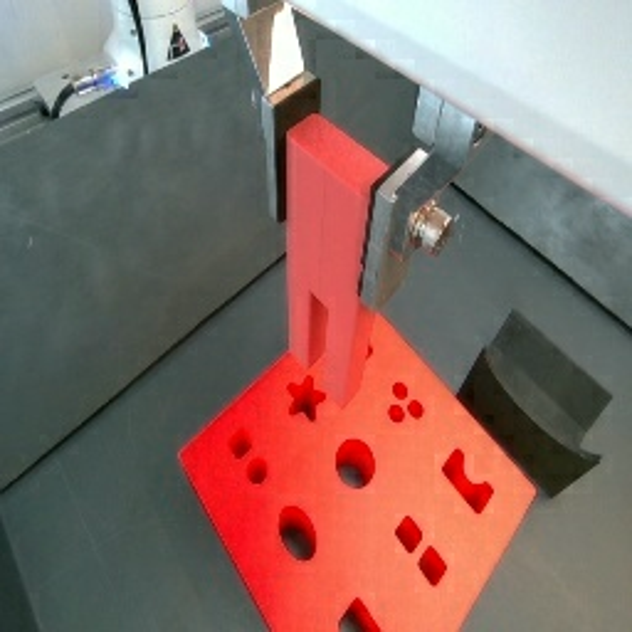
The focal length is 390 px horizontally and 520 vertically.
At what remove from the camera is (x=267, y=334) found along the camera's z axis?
46.1 cm

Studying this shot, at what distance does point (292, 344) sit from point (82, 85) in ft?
1.929

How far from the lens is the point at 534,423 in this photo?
14.36 inches

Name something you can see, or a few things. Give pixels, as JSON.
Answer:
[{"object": "large flat red block", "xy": [344, 482]}]

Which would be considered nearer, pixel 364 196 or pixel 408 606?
pixel 364 196

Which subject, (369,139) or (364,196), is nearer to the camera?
(364,196)

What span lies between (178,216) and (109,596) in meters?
0.288

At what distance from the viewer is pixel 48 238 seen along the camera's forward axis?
36.1cm

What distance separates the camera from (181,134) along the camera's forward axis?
42.9cm

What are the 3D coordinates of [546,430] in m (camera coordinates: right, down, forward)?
(0.223, 0.079, 0.359)

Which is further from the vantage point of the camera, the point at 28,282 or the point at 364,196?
the point at 28,282

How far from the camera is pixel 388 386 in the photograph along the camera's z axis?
1.251 ft

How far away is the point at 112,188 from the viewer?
1.290ft

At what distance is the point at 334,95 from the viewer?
0.500 meters

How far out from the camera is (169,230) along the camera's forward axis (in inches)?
16.91

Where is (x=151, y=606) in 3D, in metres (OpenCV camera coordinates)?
(-0.135, 0.185, 0.329)

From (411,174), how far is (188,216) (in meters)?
0.374

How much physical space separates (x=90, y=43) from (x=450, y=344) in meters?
0.758
